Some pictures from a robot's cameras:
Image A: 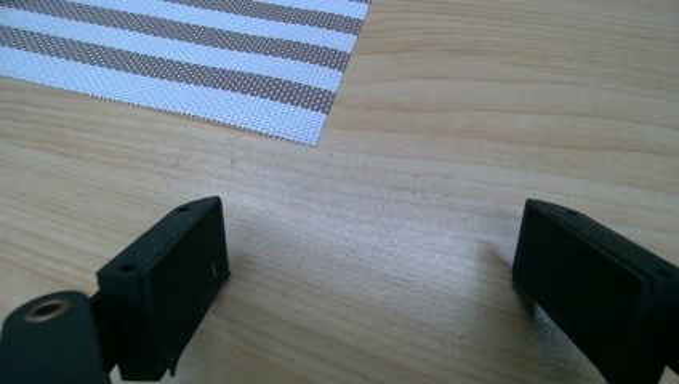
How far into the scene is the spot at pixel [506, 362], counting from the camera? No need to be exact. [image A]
Roughly 90 mm.

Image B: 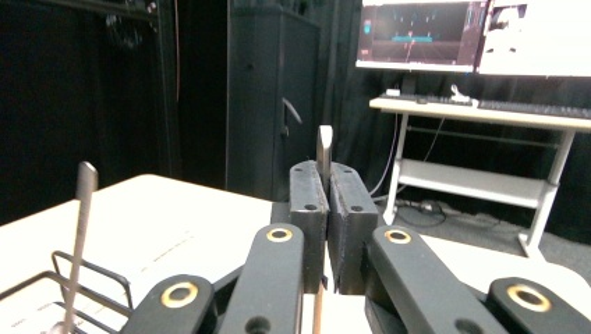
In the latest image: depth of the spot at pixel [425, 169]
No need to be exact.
It's 1731 mm away.

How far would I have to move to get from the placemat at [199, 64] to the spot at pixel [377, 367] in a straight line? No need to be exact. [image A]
The distance is about 128 mm.

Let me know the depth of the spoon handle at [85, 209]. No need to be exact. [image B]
It's roughly 156 mm from the lens.

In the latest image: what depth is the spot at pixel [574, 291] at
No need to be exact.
I'd say 378 mm.

